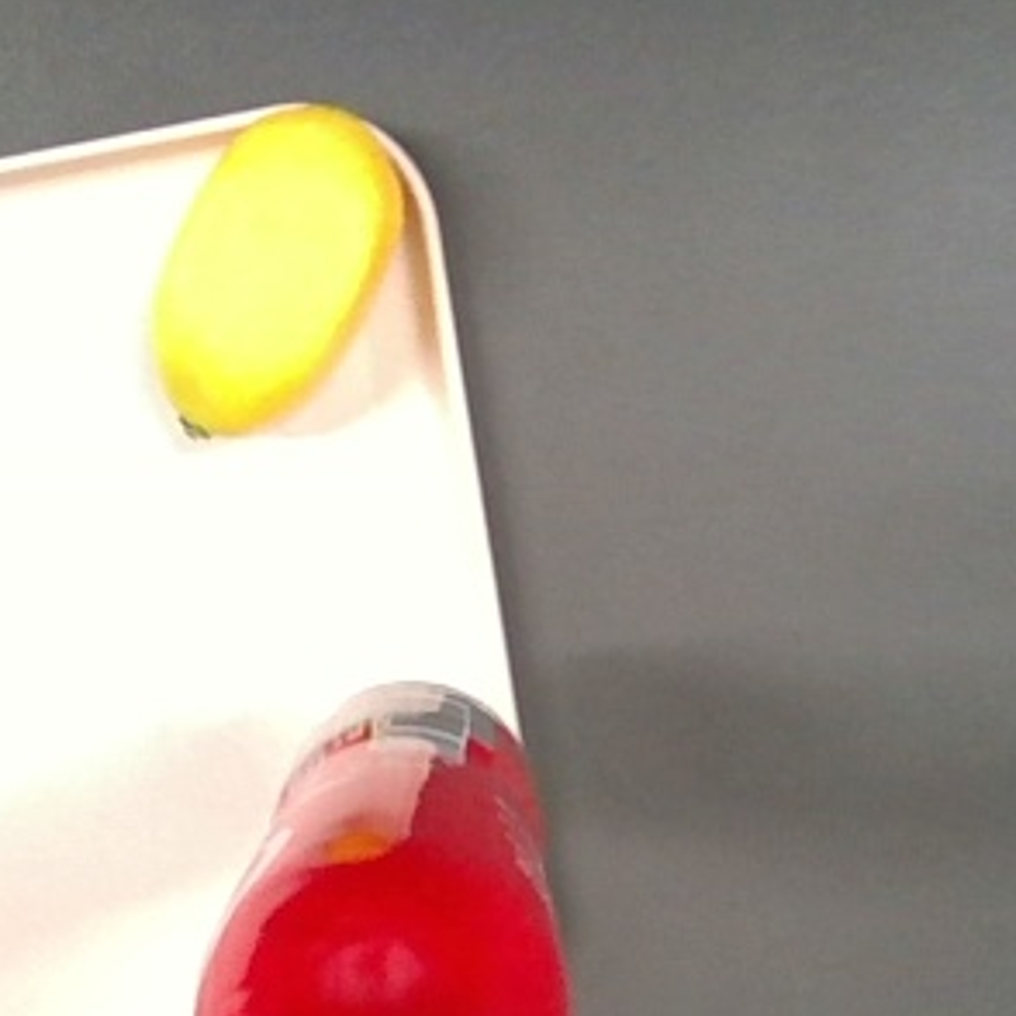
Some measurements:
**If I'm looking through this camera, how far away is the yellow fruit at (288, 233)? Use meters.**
0.316 meters.

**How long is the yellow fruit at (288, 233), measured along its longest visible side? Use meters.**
0.085 meters.

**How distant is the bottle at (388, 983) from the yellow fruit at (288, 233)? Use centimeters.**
21.6 centimeters.

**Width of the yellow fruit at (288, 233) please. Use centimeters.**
4.8 centimeters.

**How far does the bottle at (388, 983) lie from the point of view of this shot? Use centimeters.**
15.7 centimeters.

